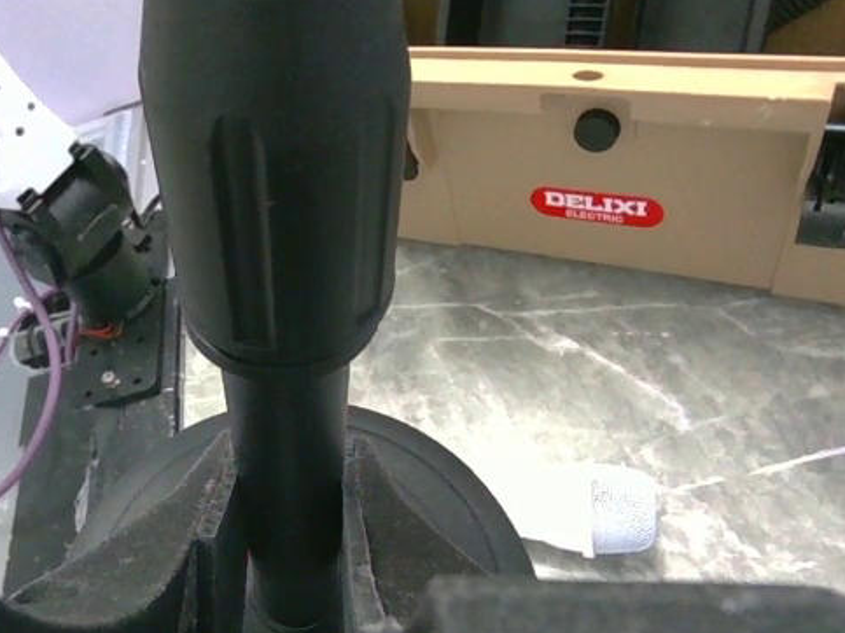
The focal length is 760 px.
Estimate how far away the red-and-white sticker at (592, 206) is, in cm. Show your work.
True span ~ 7.8 cm
Edge pixels: (532, 200), (664, 215)
Apparent span = sqrt((664 - 532)**2 + (215 - 200)**2) = 133 px
Depth = focal length * true span / apparent span = 760 * 7.8 / 133 = 44.6 cm
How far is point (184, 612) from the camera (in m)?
0.064
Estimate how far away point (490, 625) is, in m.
0.033
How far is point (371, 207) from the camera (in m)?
0.078
